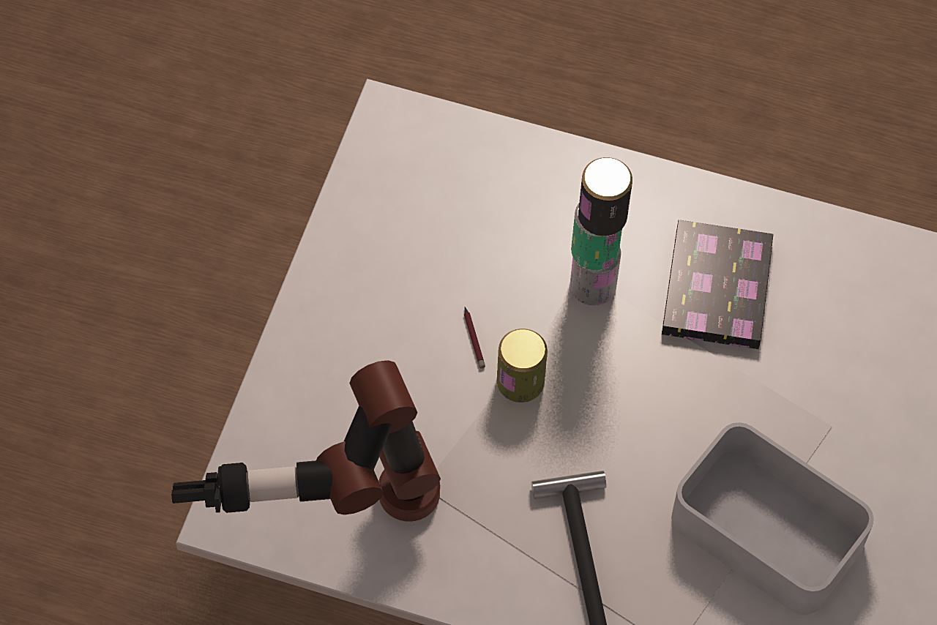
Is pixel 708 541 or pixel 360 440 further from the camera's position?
pixel 708 541

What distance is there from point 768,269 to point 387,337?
2.003ft

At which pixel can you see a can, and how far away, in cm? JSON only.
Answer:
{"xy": [605, 196], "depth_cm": 332.0}

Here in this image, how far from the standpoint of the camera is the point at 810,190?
4.833 metres

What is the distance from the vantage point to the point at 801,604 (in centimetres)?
333.1

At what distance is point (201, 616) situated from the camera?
14.266ft

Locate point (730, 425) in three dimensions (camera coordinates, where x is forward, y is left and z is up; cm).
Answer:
(340.9, -39.0, -16.9)

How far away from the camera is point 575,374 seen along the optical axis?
3.549m

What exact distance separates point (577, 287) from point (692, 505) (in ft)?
1.291

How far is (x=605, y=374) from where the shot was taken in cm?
355.0

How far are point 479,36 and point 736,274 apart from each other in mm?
1562

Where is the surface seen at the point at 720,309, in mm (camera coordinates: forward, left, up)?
(3577, -394, 5)

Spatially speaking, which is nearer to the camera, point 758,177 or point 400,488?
point 400,488

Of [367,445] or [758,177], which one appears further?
[758,177]

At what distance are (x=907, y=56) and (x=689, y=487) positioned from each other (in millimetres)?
1899

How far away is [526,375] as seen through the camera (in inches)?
135.45

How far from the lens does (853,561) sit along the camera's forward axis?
3.392 metres

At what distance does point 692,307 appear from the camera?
3.577 meters
